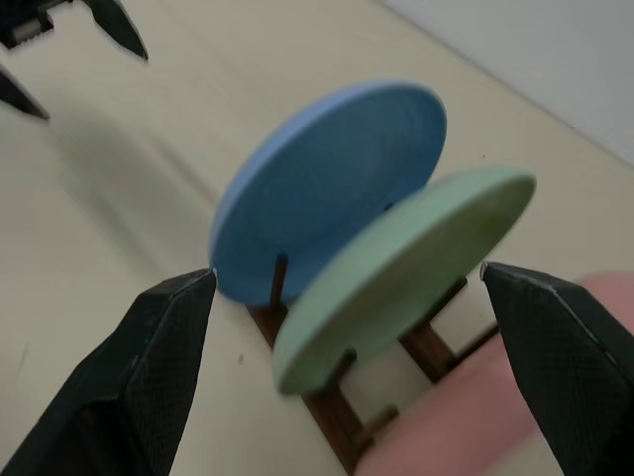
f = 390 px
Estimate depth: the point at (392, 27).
The camera is 58.8 cm from the point at (392, 27).

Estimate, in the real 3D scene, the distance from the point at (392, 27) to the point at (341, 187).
It's about 46.0 cm.

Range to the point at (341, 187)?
Looks like 24.5 cm.

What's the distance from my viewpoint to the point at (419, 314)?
Close to 23.9 cm.

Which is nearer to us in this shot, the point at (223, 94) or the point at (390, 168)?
The point at (390, 168), I think.

